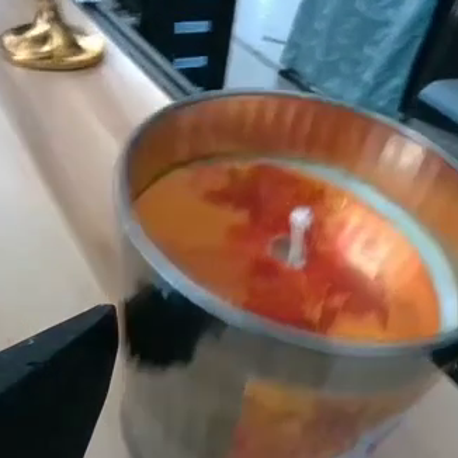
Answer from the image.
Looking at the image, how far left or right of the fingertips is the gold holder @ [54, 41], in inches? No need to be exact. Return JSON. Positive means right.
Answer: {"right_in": -5}
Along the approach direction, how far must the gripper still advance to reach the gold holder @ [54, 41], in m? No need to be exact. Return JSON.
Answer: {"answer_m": 0.23}
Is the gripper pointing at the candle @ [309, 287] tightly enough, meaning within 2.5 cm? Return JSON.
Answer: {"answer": true}
